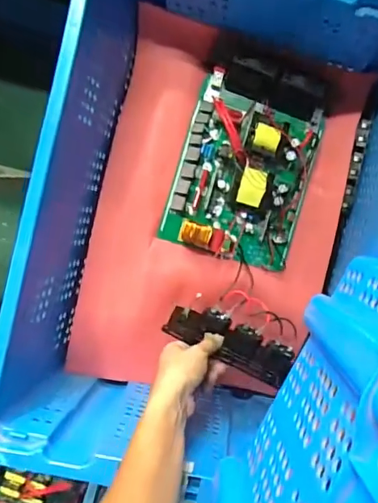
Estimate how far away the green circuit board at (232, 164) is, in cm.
62.7
